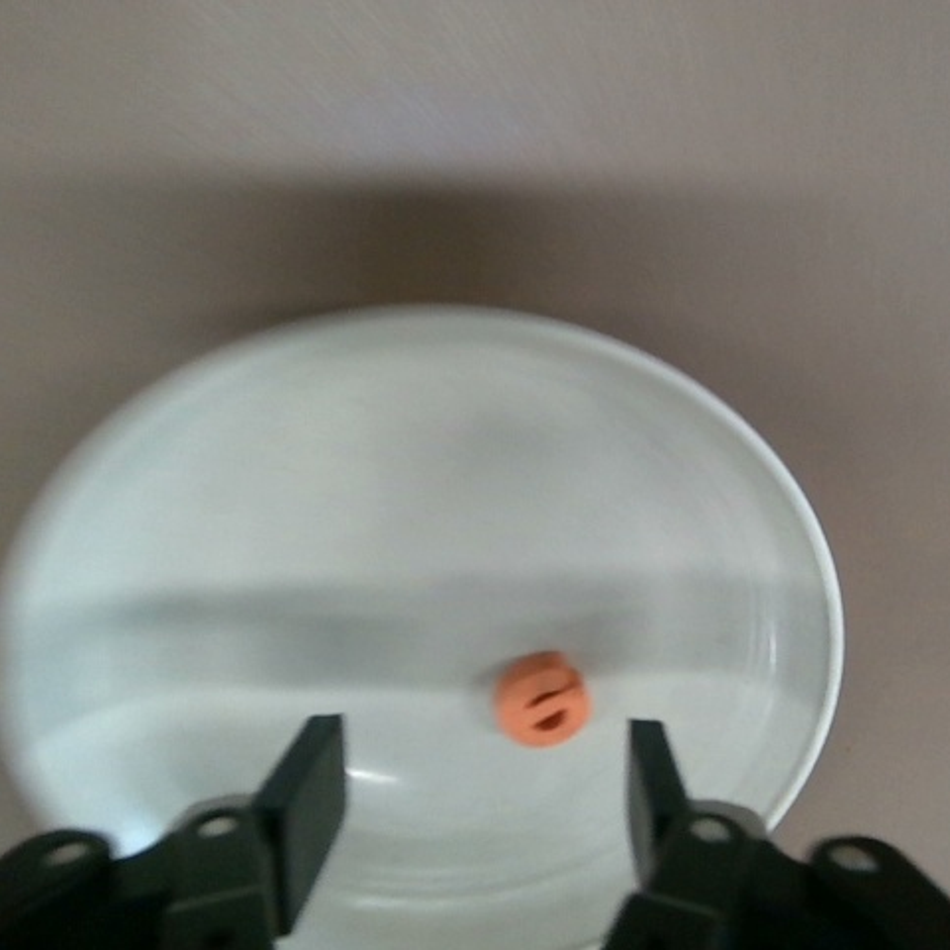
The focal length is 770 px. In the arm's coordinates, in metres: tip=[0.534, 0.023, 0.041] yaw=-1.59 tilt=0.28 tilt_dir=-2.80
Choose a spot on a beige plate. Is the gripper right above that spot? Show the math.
Beige plate: at (200, 513)
Going straight down, the gripper lands at: (482, 643)
Offset right in the image ≈ -0.065 m
Offset up in the image ≈ 0.043 m
Image right, in the arm's axes = (cos(yaw), sin(yaw)) = (cos(-1.59), sin(-1.59)) = (-0.019, -1.000)
Image up, in the arm's axes = (-sin(yaw), cos(yaw)) = (1.000, -0.019)
Move = offset right · image right + offset up · image up = -0.065 · (-0.019, -1.000) + 0.043 · (1.000, -0.019) = (0.044, 0.064) m
Target = tip + move = (0.534, 0.023) + (0.044, 0.064) = (0.578, 0.087) m
Distance to move = √(0.044² + 0.064²) = 0.078 m
Lined up (within 0.02 m)? 0.078 ≥ 0.02, so no
